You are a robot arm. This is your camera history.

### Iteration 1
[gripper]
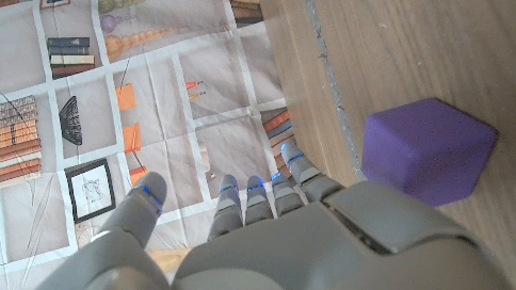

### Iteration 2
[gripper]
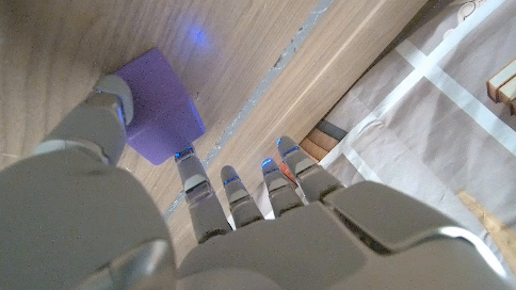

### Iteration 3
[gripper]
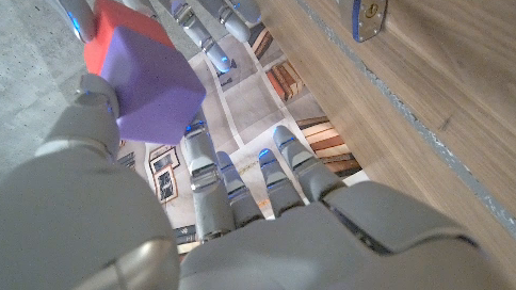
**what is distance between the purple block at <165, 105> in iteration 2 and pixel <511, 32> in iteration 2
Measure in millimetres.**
417

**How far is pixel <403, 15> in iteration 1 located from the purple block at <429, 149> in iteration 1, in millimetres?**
88

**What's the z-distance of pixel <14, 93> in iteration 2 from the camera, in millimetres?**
110

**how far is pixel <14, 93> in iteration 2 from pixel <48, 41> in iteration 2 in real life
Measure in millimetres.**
30

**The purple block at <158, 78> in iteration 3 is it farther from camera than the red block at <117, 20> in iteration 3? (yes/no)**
No.

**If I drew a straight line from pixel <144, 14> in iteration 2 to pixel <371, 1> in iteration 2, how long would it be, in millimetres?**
231

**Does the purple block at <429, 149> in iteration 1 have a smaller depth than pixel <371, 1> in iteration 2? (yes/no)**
Yes.

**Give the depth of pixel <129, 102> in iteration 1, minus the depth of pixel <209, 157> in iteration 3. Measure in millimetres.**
408

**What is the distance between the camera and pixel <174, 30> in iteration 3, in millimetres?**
832

